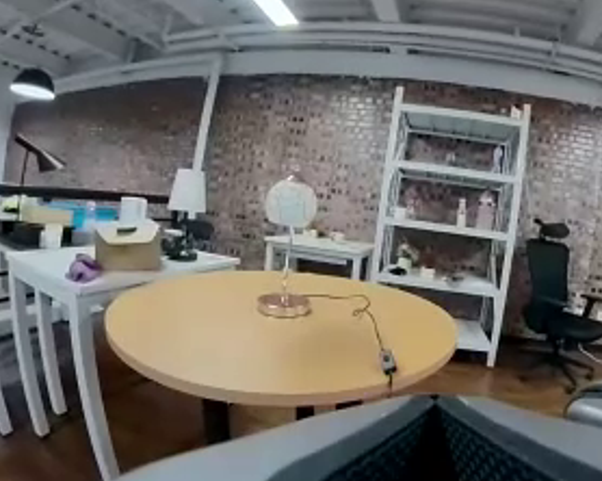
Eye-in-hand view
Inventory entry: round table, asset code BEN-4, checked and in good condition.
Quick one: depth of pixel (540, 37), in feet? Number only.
7.2
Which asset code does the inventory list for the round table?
The inventory lists the round table under asset code BEN-4.
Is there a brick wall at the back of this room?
Yes, a brick wall runs along the back of the room.
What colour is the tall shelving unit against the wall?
White
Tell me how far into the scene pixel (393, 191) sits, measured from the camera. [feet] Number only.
9.1
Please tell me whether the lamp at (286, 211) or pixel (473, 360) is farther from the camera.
pixel (473, 360)
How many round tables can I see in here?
There is one round table.
